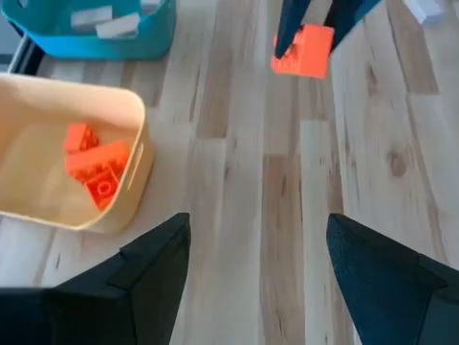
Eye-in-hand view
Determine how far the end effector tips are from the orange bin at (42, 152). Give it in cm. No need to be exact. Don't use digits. Thirty-six centimetres.
